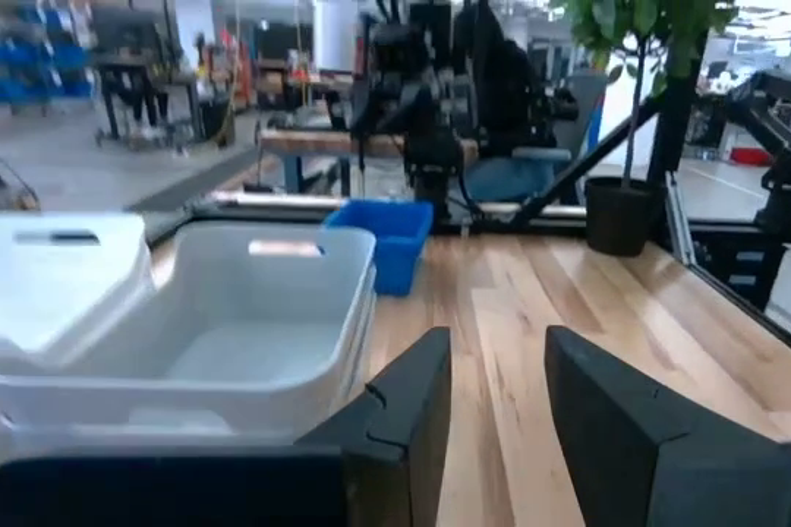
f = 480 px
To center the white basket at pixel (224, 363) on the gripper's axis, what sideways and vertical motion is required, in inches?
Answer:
8.1 in left, then 6.0 in down.
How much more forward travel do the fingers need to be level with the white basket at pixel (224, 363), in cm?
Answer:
24.2 cm.
